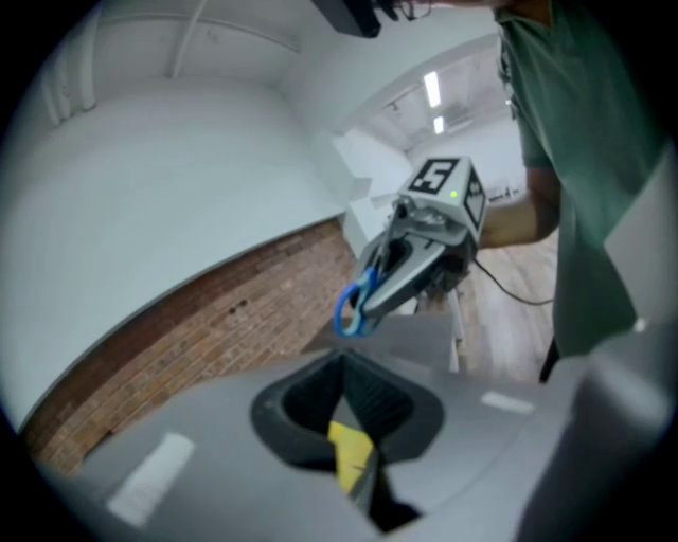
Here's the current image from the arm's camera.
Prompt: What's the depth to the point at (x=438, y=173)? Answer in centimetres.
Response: 14.0 centimetres from the camera.

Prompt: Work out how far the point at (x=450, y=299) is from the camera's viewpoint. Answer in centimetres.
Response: The depth is 108.0 centimetres.

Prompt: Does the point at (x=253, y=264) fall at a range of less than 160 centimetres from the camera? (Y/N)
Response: Y

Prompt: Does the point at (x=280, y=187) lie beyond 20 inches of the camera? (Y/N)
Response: Y

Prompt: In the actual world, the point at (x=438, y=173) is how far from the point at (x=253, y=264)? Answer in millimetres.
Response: Just about 940 millimetres.

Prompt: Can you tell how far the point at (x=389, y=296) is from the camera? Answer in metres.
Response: Looks like 0.142 metres.

